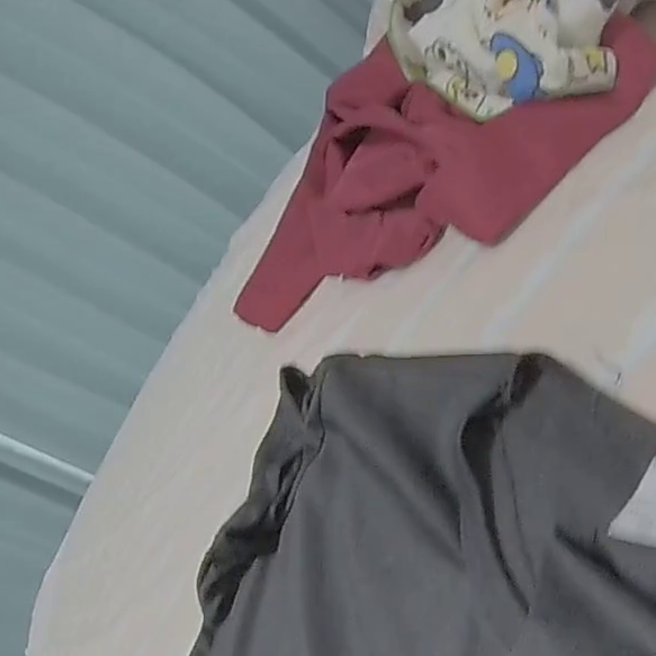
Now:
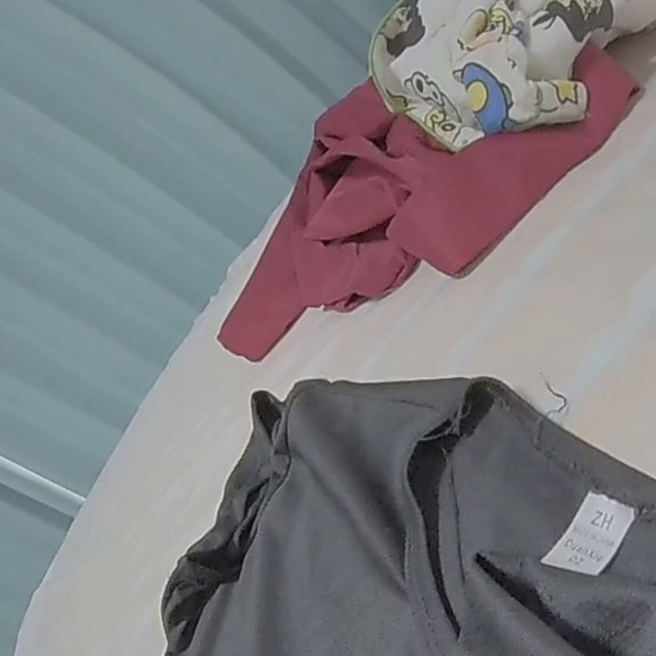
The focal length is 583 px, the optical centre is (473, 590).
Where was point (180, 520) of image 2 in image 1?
[202, 493]
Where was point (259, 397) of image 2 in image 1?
[287, 371]
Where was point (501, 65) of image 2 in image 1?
[531, 34]
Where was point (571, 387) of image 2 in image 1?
[624, 359]
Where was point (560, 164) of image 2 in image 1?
[591, 133]
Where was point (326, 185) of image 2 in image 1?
[344, 154]
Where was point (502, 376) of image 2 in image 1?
[553, 349]
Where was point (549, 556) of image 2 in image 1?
[614, 526]
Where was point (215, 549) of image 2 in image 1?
[251, 524]
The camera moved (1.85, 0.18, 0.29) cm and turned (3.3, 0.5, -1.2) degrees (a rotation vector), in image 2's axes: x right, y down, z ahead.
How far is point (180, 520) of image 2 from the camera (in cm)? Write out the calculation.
Same point in image 1: (202, 493)
Lens distortion: too large to triangulate
Depth by eye ≈ 46.9 cm
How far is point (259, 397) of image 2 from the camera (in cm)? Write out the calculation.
Same point in image 1: (287, 371)
Lens distortion: too large to triangulate
Depth by eye ≈ 32.7 cm
